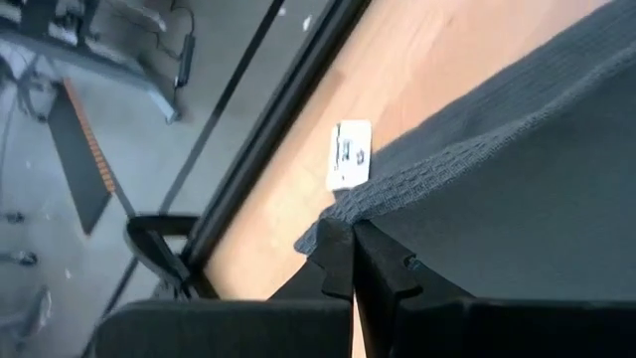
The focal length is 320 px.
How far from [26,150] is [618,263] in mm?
4258

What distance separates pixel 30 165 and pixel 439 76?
4.01m

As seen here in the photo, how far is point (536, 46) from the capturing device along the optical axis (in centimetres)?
18.0

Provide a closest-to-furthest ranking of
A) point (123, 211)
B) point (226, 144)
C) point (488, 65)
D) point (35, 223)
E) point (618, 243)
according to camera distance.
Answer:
point (618, 243) < point (488, 65) < point (226, 144) < point (123, 211) < point (35, 223)

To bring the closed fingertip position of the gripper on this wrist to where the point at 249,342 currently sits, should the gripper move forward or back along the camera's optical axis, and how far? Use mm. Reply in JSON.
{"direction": "back", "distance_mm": 74}

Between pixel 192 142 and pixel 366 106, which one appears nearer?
pixel 366 106

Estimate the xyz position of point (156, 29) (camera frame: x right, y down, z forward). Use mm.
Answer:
(-1035, -962, 2011)

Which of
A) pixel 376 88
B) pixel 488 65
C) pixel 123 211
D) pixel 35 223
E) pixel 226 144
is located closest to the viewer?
pixel 488 65

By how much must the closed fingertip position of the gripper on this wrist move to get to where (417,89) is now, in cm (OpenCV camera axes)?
(5.5, -8.1, 10.5)

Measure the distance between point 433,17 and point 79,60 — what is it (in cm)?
197.5

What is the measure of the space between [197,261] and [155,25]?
218.1 centimetres

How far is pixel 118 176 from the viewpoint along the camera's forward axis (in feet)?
6.99

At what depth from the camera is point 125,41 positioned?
2252 millimetres

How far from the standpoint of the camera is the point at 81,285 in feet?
7.40

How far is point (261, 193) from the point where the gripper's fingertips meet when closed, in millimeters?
179

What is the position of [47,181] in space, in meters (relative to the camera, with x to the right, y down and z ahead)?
(-2.388, -0.005, 2.780)

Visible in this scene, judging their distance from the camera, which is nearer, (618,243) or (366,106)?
(618,243)

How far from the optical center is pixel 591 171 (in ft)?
0.52

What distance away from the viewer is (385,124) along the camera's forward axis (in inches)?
8.83

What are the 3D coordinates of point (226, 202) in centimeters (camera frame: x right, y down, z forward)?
(-8.3, 1.8, 28.3)

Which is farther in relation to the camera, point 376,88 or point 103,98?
point 103,98

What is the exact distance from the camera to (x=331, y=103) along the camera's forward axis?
25.0 centimetres

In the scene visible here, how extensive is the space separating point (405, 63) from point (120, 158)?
7.792 ft

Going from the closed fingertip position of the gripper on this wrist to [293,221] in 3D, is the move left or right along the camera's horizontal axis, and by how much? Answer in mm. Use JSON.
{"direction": "left", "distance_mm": 32}

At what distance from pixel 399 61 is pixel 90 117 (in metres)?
2.91

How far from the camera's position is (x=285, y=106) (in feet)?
0.84

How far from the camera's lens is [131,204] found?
2003 millimetres
